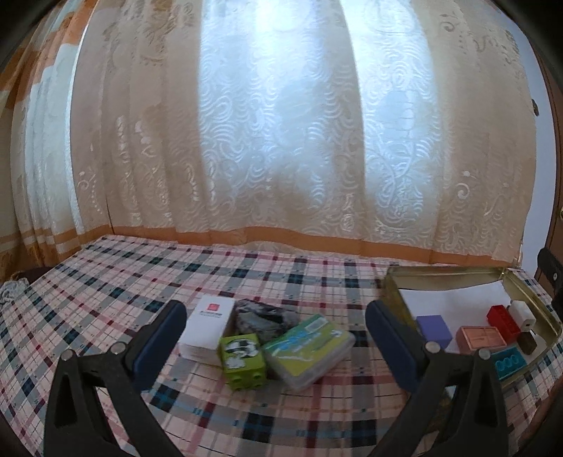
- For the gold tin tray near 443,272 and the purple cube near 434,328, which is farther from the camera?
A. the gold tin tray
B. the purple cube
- A
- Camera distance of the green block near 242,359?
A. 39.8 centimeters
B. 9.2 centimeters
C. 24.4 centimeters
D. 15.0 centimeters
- D
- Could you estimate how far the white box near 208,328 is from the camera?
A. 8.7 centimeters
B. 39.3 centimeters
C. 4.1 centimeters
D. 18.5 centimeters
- D
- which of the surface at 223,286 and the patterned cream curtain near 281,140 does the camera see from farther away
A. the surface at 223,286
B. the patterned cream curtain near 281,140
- B
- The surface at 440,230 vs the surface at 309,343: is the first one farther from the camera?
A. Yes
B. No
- A
